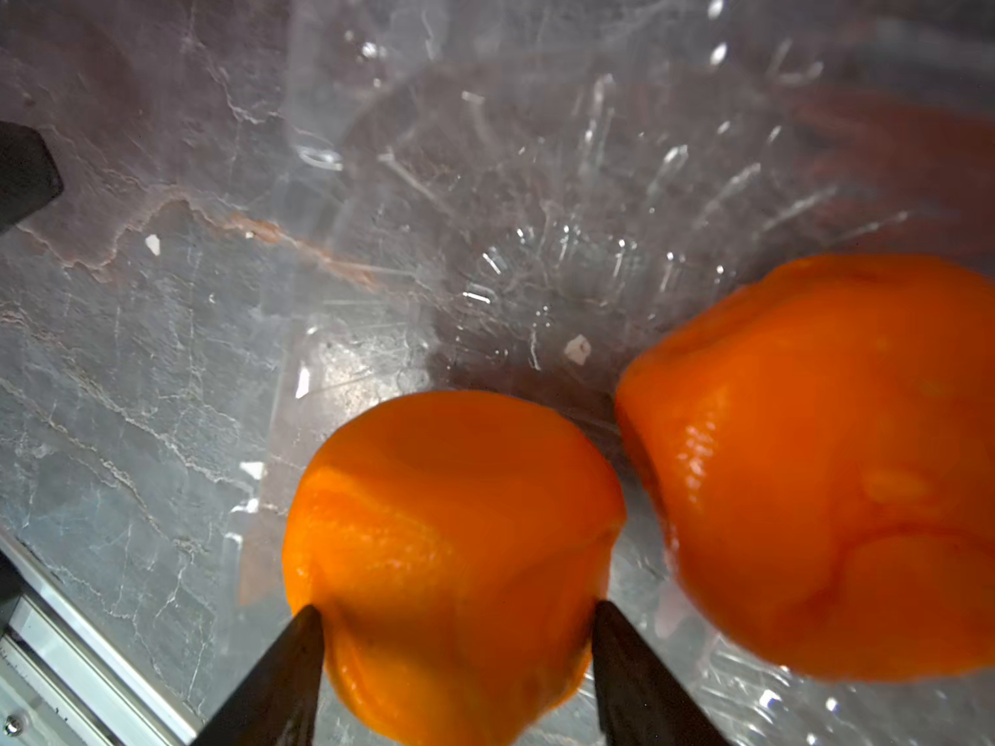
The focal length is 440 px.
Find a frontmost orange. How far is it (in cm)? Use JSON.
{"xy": [413, 591], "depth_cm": 7.7}
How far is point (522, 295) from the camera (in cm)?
12.5
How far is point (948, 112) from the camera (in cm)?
9.5
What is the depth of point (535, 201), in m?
0.120
